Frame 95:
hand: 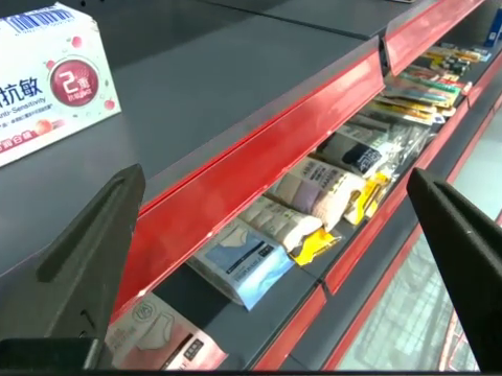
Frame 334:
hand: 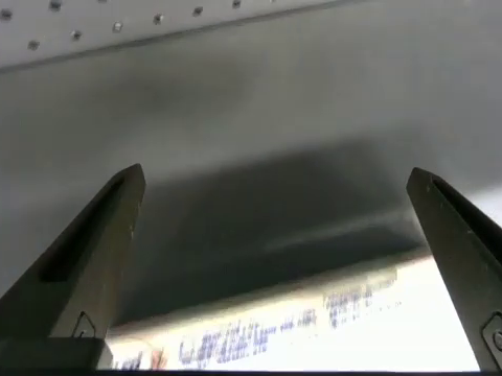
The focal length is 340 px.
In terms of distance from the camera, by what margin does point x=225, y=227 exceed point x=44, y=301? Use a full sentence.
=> The depth offset of point x=225, y=227 relative to point x=44, y=301 is 12.4 centimetres.
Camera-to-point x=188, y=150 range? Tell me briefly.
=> The range from the camera to point x=188, y=150 is 20.8 centimetres.
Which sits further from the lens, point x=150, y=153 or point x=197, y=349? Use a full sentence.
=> Comparing point x=197, y=349 with point x=150, y=153, the object at greater depth is point x=150, y=153.
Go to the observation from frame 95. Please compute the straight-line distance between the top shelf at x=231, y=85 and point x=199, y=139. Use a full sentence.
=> A straight line from the top shelf at x=231, y=85 to point x=199, y=139 would be 7.6 centimetres long.
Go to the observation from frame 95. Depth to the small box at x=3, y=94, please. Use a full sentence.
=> From the look of it, the small box at x=3, y=94 is 18.8 centimetres from the camera.
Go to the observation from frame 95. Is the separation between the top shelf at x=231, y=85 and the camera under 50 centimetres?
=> yes
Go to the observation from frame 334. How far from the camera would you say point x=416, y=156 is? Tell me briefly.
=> The camera sees point x=416, y=156 at a depth of 21.2 centimetres.
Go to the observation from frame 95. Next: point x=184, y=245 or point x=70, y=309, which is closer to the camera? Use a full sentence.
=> When point x=184, y=245 and point x=70, y=309 are compared by distance to the camera, the closer is point x=70, y=309.
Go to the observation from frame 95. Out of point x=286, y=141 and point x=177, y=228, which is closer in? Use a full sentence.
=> In the depth comparison of point x=286, y=141 and point x=177, y=228, the closer one is point x=177, y=228.
